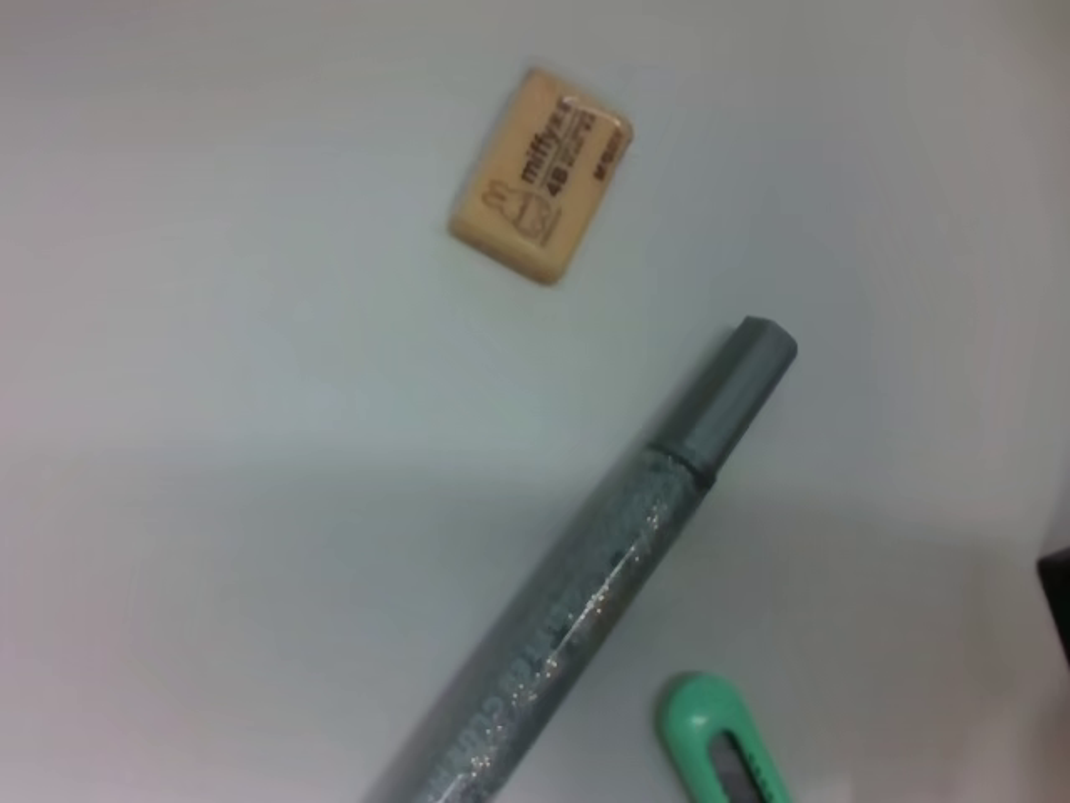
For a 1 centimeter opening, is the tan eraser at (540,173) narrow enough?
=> No.
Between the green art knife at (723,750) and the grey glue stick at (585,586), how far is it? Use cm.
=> 3.9 centimeters.
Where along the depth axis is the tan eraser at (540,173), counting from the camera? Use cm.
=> 17.8 centimeters.
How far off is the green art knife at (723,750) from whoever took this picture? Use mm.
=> 178 millimeters.
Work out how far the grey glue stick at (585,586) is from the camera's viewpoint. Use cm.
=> 17.0 centimeters.
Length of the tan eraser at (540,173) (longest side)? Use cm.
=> 3.4 centimeters.
